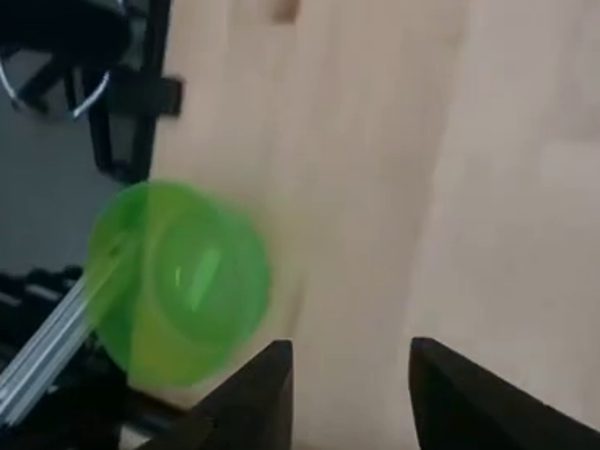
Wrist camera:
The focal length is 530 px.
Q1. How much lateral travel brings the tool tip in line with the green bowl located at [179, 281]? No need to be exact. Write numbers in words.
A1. Eighty-seven millimetres left

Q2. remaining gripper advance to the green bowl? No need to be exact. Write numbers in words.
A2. Two hundred twenty-one millimetres

